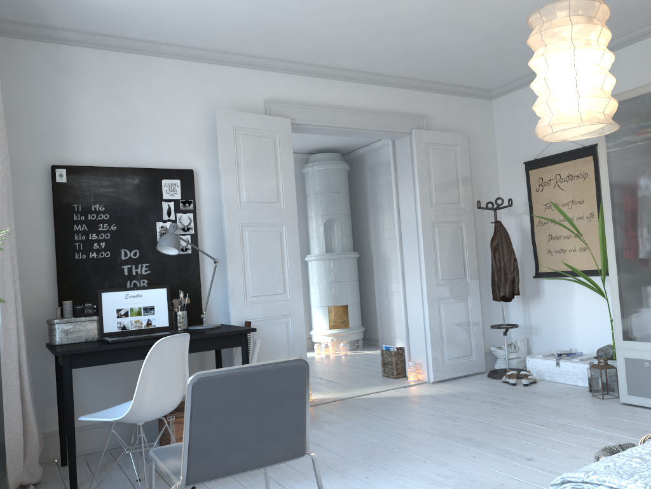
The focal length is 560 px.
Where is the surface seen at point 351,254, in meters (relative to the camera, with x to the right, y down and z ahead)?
(0.35, -0.01, 7.70)

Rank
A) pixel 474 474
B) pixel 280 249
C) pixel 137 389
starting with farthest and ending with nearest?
pixel 280 249 > pixel 474 474 > pixel 137 389

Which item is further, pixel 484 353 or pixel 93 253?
pixel 484 353

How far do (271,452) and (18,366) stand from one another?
179 centimetres

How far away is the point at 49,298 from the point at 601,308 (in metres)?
4.39

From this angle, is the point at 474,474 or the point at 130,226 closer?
the point at 474,474

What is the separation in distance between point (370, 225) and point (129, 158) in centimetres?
443

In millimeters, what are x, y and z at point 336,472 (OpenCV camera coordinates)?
(60, 1170, 3031)

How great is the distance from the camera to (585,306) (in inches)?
199

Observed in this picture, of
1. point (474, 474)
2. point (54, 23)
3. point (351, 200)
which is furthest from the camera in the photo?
point (351, 200)

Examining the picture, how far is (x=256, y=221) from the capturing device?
432 cm

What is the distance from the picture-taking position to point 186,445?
1.75 m

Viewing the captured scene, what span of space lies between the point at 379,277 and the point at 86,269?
469 cm

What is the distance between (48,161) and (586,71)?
3245mm

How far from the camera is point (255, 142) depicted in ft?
14.3

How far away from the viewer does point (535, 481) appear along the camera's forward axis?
2.72 meters

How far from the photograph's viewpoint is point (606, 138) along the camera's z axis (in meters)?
7.31

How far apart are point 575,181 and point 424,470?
127 inches

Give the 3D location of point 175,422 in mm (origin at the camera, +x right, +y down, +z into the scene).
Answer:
(-918, 1026, 3455)

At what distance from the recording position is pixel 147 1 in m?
3.48

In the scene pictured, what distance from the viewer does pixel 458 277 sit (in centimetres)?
537

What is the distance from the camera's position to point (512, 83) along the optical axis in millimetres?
5526

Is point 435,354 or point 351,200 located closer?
point 435,354
